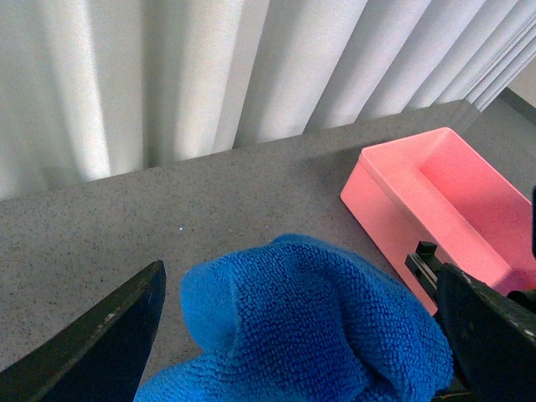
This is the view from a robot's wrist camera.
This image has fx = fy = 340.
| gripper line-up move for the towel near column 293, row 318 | left by 1mm, down by 12mm |
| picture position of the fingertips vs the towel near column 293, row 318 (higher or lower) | higher |
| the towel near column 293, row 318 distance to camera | 103mm |
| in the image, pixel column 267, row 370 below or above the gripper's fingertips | below |
